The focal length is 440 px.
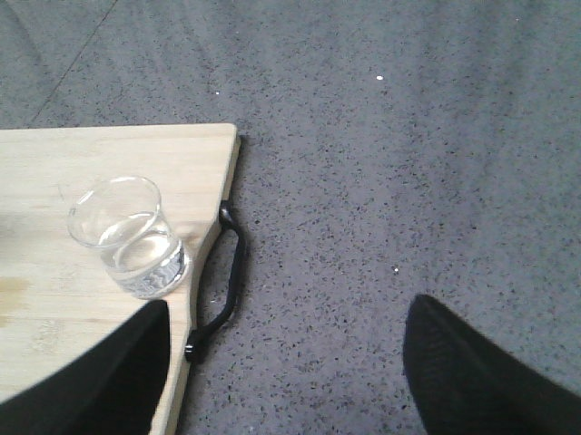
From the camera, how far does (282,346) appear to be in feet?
0.839

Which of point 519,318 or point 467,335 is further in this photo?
point 519,318

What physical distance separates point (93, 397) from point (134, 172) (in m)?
0.287

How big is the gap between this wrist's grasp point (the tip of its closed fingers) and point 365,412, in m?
0.138

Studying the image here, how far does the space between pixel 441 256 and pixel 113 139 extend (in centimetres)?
27.1

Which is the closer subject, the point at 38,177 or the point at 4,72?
the point at 38,177

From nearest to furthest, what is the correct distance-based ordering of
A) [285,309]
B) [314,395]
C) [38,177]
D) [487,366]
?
1. [487,366]
2. [314,395]
3. [285,309]
4. [38,177]

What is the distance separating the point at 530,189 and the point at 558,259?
0.057 metres

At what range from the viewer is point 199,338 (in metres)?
0.251

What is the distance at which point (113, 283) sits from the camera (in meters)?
0.275

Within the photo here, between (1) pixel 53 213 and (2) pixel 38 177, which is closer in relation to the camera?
(1) pixel 53 213

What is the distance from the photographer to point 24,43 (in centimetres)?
52.8

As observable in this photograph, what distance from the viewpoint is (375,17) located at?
47.8 cm

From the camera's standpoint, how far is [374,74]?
1.356 ft

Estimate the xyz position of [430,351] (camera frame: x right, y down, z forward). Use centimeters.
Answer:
(3.0, 3.1, 9.8)

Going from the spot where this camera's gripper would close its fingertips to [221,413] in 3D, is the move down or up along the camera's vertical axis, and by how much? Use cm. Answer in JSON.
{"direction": "down", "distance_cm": 7.7}

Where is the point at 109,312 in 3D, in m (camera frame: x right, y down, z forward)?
(-0.108, 0.061, 0.262)

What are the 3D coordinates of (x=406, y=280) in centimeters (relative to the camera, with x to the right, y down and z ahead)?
(6.9, 4.5, 27.4)

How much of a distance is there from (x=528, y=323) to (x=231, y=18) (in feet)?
1.434

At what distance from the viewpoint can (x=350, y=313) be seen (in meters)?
0.264

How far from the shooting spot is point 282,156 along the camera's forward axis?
357 millimetres

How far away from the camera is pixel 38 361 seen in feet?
0.809

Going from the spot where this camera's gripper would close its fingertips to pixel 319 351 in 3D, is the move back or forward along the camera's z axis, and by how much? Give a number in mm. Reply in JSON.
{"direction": "forward", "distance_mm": 134}

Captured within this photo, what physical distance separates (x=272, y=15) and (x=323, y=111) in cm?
18.4

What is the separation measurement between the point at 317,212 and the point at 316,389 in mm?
122

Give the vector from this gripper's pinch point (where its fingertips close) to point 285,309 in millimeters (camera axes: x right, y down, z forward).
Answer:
(-6, 30, 153)

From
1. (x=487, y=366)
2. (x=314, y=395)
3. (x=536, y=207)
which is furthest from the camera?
(x=536, y=207)
